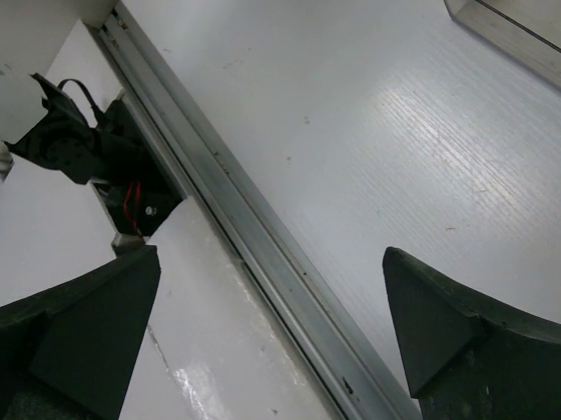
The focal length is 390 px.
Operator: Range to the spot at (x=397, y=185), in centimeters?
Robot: 32 cm.
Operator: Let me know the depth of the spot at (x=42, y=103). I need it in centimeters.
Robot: 36 cm.
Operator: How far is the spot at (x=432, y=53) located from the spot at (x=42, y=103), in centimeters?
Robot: 35 cm.
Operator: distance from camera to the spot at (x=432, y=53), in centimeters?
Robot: 32 cm.
